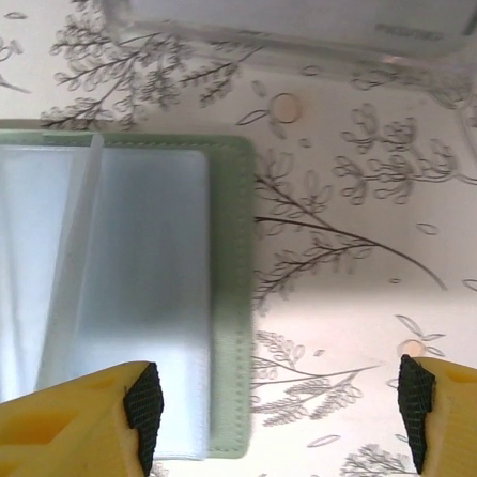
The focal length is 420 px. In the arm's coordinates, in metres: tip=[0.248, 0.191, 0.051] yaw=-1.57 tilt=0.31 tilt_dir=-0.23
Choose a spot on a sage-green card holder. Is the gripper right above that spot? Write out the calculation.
Sage-green card holder: pixel (152, 210)
Where the gripper would land: (270, 314)
Offset right in the image ≈ -0.034 m
Offset up in the image ≈ 0.035 m
Image right, in the arm's axes = (cos(yaw), sin(yaw)) = (cos(-1.57), sin(-1.57)) = (0.001, -1.000)
Image up, in the arm's axes = (-sin(yaw), cos(yaw)) = (1.000, 0.001)
Move = offset right × image right + offset up × image up = -0.034 × (0.001, -1.000) + 0.035 × (1.000, 0.001) = (0.035, 0.034) m
New position = tip + move = (0.248, 0.191) + (0.035, 0.034) = (0.283, 0.225) m
Distance to move = √(0.035² + 0.034²) = 0.049 m
Lined up (within 0.02 m)? 0.049 ≥ 0.02, so no
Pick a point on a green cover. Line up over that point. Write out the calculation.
Green cover: pixel (228, 153)
Where the gripper would land: (270, 314)
Offset right in the image ≈ -0.011 m
Offset up in the image ≈ 0.051 m
Image right, in the arm's axes = (cos(yaw), sin(yaw)) = (cos(-1.57), sin(-1.57)) = (0.001, -1.000)
Image up, in the arm's axes = (-sin(yaw), cos(yaw)) = (1.000, 0.001)
Move = offset right × image right + offset up × image up = -0.011 × (0.001, -1.000) + 0.051 × (1.000, 0.001) = (0.051, 0.011) m
New position = tip + move = (0.248, 0.191) + (0.051, 0.011) = (0.299, 0.202) m
Distance to move = √(0.051² + 0.011²) = 0.052 m
Lined up to begin with (within 0.02 m)? 0.052 ≥ 0.02, so no
